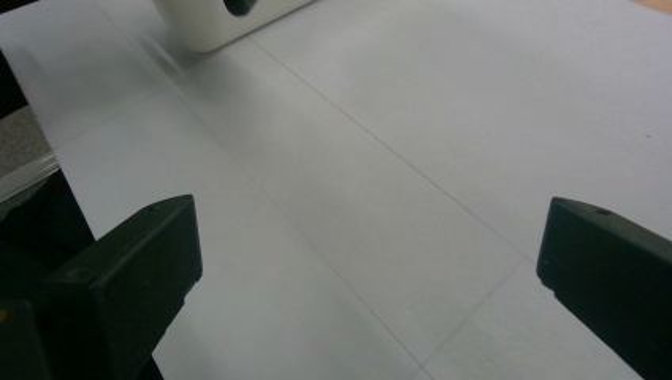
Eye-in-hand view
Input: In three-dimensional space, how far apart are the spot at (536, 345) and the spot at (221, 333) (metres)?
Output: Roughly 0.175 metres
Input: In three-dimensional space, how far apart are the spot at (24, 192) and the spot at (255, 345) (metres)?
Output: Roughly 1.316 metres
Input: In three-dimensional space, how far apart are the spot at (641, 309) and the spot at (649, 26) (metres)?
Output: Roughly 0.379 metres
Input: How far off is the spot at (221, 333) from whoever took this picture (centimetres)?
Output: Roughly 19.8 centimetres
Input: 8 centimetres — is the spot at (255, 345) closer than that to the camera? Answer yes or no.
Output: No
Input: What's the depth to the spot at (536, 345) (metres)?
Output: Roughly 0.183 metres
